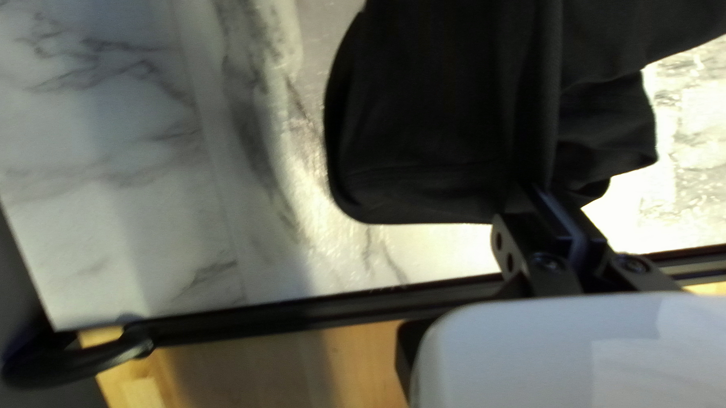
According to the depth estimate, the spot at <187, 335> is 32.3 cm from the camera.
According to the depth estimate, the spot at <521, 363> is 6.6 cm from the camera.
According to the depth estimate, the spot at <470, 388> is 6.4 cm from the camera.
